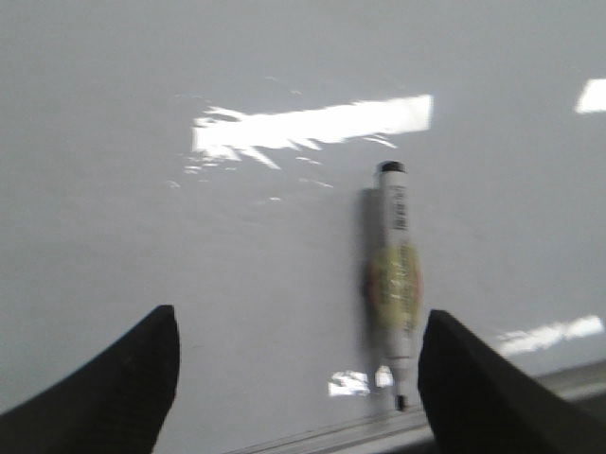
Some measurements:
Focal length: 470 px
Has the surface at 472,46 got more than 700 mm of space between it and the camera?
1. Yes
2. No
2. No
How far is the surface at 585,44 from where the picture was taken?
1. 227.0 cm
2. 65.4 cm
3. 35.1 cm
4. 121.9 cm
3. 35.1 cm
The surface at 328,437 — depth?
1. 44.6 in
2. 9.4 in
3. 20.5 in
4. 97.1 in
2. 9.4 in
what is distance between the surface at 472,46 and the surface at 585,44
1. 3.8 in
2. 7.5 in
1. 3.8 in
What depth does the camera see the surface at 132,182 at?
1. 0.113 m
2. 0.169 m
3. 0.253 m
3. 0.253 m
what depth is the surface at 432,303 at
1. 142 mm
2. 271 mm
2. 271 mm
